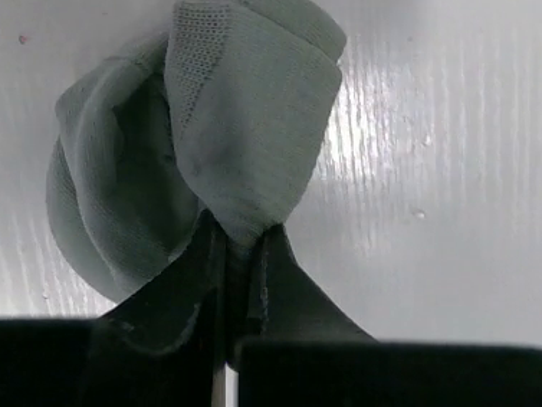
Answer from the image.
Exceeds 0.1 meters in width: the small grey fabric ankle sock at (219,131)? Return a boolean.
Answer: false
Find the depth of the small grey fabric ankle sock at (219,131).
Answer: 0.119 meters
